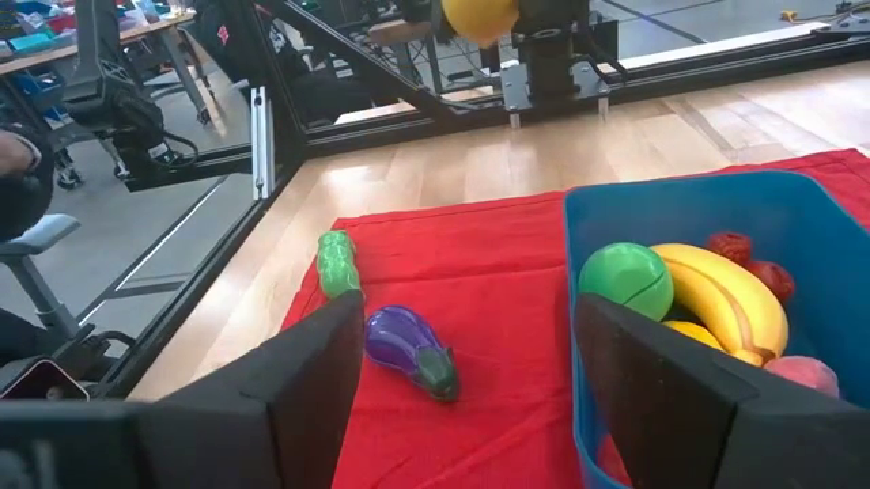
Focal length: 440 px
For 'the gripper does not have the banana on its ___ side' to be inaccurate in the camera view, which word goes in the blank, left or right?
Right.
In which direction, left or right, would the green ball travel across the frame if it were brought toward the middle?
Left.
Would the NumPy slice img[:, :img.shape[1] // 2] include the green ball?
No.
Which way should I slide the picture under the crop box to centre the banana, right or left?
Left.
